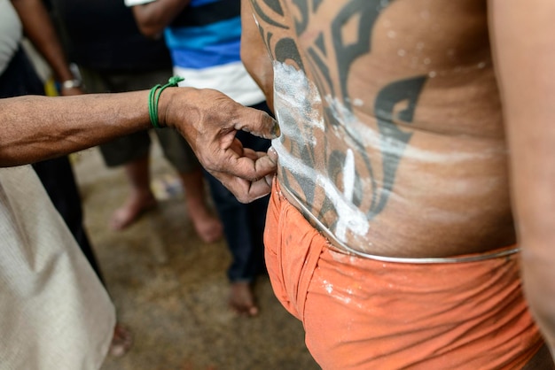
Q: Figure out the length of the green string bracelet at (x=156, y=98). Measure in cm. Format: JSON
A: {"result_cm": 7.0}
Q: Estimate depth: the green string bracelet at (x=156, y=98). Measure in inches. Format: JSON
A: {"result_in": 42.7}
